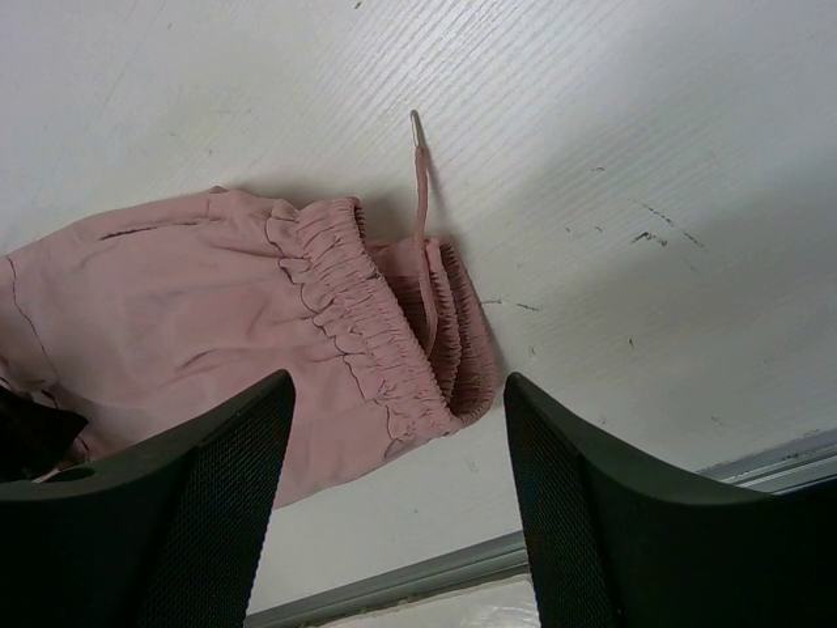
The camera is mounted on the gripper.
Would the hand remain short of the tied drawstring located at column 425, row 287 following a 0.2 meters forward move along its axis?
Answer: no
